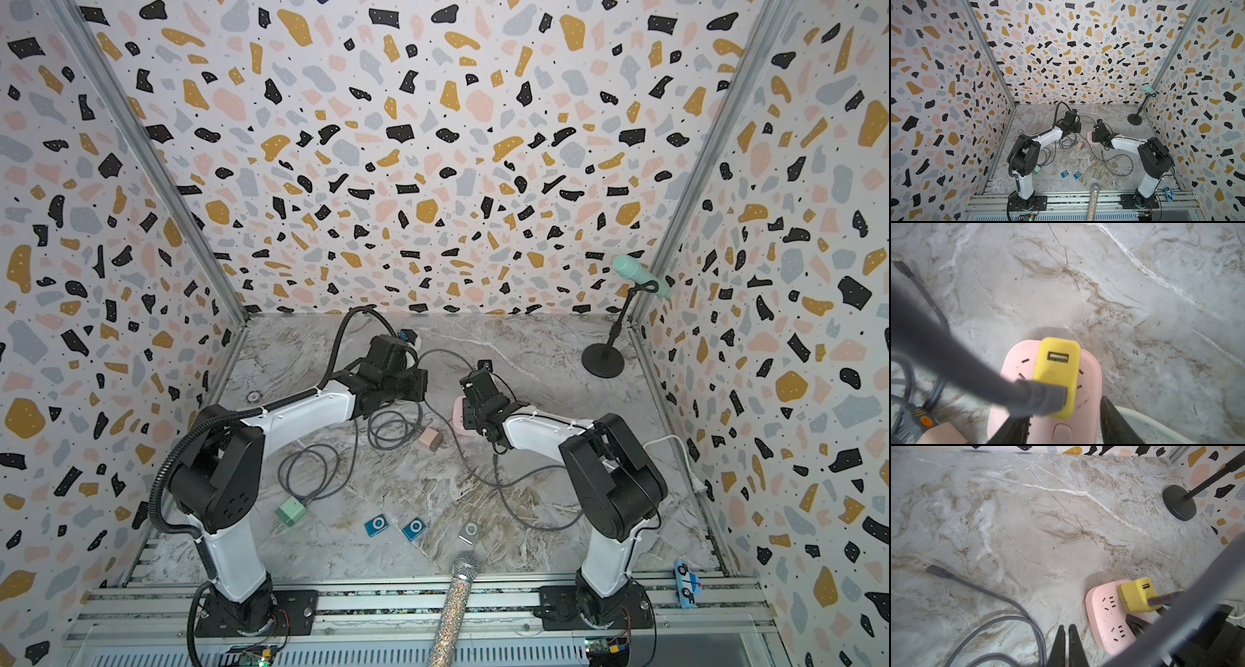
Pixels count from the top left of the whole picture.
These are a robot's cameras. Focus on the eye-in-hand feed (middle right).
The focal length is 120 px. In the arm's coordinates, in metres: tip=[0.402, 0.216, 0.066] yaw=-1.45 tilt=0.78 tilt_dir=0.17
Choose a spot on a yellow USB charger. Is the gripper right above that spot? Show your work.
Yellow USB charger: pixel (1057, 371)
Spot straight below the gripper: (1066, 403)
Gap right in the picture: about -0.003 m
Gap up in the picture: about 0.019 m
Picture right, in the arm's axes = (cos(yaw), sin(yaw)) = (cos(-1.45), sin(-1.45)) = (0.121, -0.993)
Picture up, in the arm's axes = (-sin(yaw), cos(yaw)) = (0.993, 0.121)
Move = gap right * picture right + gap up * picture up = -0.003 * (0.121, -0.993) + 0.019 * (0.993, 0.121) = (0.019, 0.005) m
New position = tip + move = (0.402, 0.216) + (0.019, 0.005) = (0.421, 0.221) m
Length of the move = sqrt(0.019^2 + 0.005^2) = 0.01965 m
Lined up (within 0.02 m)? 0.01965 < 0.02, so yes
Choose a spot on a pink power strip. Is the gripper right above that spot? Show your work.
Pink power strip: pixel (1015, 368)
Spot straight below the gripper: (1066, 403)
Gap right in the picture: about -0.049 m
Gap up in the picture: about 0.024 m
Picture right, in the arm's axes = (cos(yaw), sin(yaw)) = (cos(-1.45), sin(-1.45)) = (0.121, -0.993)
Picture up, in the arm's axes = (-sin(yaw), cos(yaw)) = (0.993, 0.121)
Move = gap right * picture right + gap up * picture up = -0.049 * (0.121, -0.993) + 0.024 * (0.993, 0.121) = (0.018, 0.052) m
New position = tip + move = (0.402, 0.216) + (0.018, 0.052) = (0.420, 0.268) m
Length of the move = sqrt(0.018^2 + 0.052^2) = 0.055 m
Lined up (within 0.02 m)? 0.055 >= 0.02, so no
